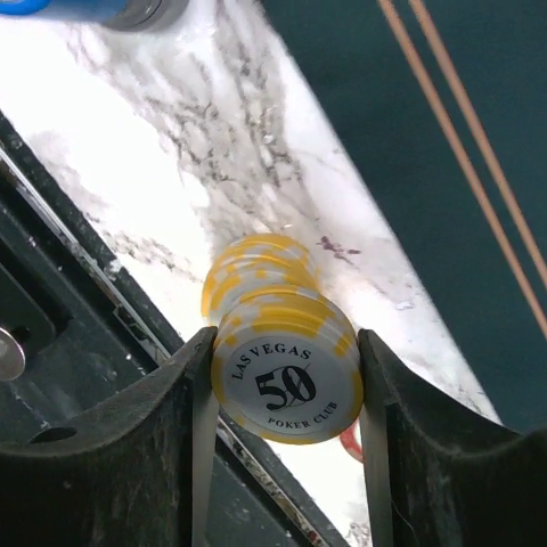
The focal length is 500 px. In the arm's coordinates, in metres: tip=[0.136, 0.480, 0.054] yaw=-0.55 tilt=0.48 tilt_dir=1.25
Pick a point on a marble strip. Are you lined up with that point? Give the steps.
Marble strip: at (202, 137)
Going straight down, the gripper lands at: (293, 339)
Error right in the picture ≈ -0.035 m
Error up in the picture ≈ 0.055 m
Picture right, in the arm's axes = (cos(yaw), sin(yaw)) = (cos(-0.55), sin(-0.55)) = (0.853, -0.523)
Picture up, in the arm's axes = (-sin(yaw), cos(yaw)) = (0.523, 0.853)
Move = error right * picture right + error up * picture up = -0.035 * (0.853, -0.523) + 0.055 * (0.523, 0.853) = (-0.001, 0.065) m
New position = tip + move = (0.136, 0.480) + (-0.001, 0.065) = (0.135, 0.545) m
Length of the move = sqrt((-0.001)^2 + 0.065^2) = 0.065 m
Lined up (within 0.02 m)? 0.065 >= 0.02, so no
